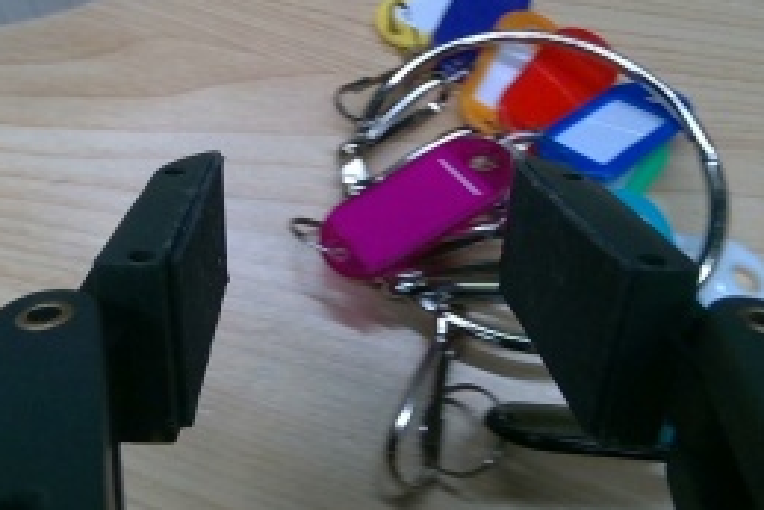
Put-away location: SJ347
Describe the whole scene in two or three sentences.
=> A bunch of colourful plastic key tags and metal clips lies around a large silver ring on a light wooden surface. The black jaws of a gripper reach in from the left and right, with a magenta tag between them.
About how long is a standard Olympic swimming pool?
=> An Olympic swimming pool is 50 metres long.
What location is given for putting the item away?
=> SJ347
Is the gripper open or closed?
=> It is open.
What is the longest dimension of the magenta tag at x=414, y=210? (Unit: inches) Return JSON.
=> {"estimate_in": 1.9}
Do you know how wide the magenta tag at x=414, y=210 is? (Unit: inches) Return JSON.
=> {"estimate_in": 0.8}
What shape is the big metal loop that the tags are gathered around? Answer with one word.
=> Round
How far back from the lens is the magenta tag at x=414, y=210? (Unit: inches) Return JSON.
=> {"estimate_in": 5.5}
